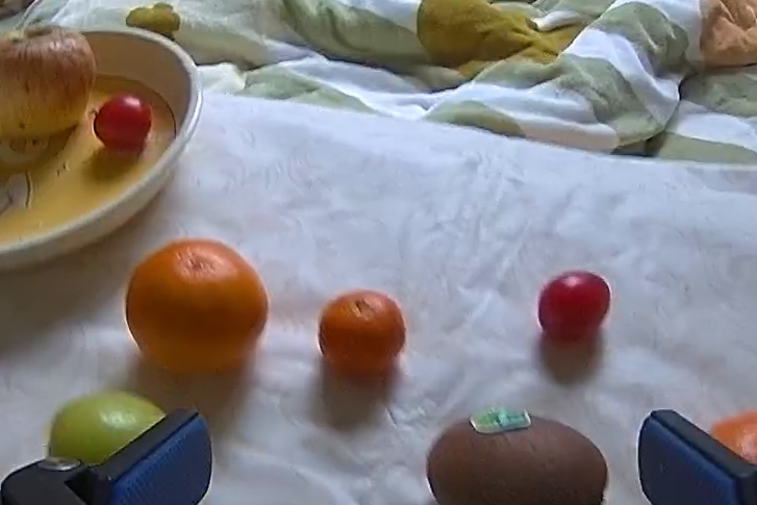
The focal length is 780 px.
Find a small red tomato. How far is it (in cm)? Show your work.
Position in the image: (574, 304)
Opposite edges: (538, 305), (609, 305)
Size in the image = 609 - 538 = 71 px
Actual size ~ 3.0 cm
Distance = focal length * actual size / size in the image = 780 * 3.0 / 71 = 33.0 cm
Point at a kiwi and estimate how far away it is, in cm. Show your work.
Position in the image: (510, 473)
Opposite edges: (427, 460), (603, 493)
Size in the image = sqrt((603 - 427)**2 + (493 - 460)**2) = 179 px
Actual size ~ 6.1 cm
Distance = focal length * actual size / size in the image = 780 * 6.1 / 179 = 26.6 cm
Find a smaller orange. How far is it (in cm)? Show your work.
Position in the image: (359, 332)
Opposite edges: (319, 332), (405, 332)
Size in the image = 405 - 319 = 86 px
Actual size ~ 3.4 cm
Distance = focal length * actual size / size in the image = 780 * 3.4 / 86 = 30.8 cm
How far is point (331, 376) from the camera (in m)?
0.313
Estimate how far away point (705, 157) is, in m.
0.697
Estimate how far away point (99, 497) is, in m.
0.094
